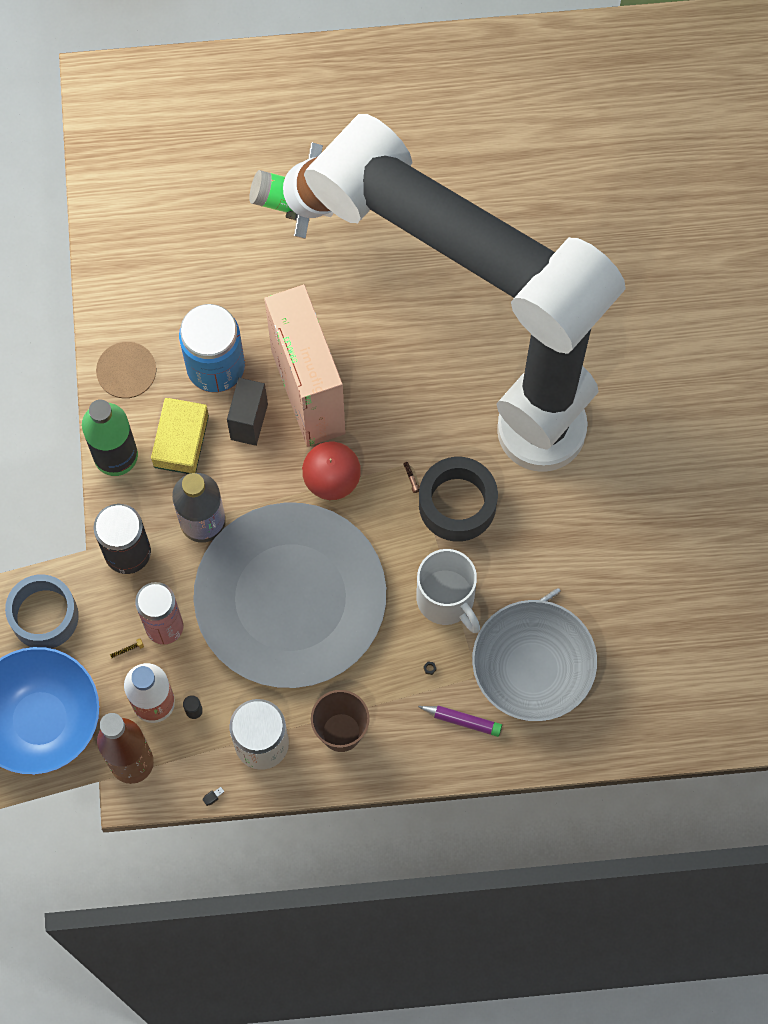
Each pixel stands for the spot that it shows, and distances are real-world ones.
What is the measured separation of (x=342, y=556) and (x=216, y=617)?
19.5cm

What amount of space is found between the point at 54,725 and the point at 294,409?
55.7cm

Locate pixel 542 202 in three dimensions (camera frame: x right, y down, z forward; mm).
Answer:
(234, -457, 3297)

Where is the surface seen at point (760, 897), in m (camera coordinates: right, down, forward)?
(0.465, 0.476, 2.755)

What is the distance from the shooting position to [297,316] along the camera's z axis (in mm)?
3030

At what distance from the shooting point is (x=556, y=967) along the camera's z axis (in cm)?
328.5

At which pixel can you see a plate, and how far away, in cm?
(289, 595), 310.5 cm

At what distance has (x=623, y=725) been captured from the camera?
3051 millimetres

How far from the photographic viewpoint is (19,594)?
307.5 cm

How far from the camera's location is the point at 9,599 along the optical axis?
3.059 metres

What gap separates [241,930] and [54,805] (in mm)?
1223

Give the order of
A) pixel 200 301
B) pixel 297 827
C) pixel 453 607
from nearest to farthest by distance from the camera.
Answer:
pixel 453 607 → pixel 200 301 → pixel 297 827

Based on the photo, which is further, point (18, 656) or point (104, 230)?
point (104, 230)

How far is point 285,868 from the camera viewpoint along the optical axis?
372.7 centimetres

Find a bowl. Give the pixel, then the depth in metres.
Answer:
[534, 660], 3.076 metres

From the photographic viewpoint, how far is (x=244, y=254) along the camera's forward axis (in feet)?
10.735

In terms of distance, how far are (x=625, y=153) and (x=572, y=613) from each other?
28.83 inches

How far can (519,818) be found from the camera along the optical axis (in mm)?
3752

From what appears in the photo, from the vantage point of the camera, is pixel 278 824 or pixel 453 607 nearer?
pixel 453 607
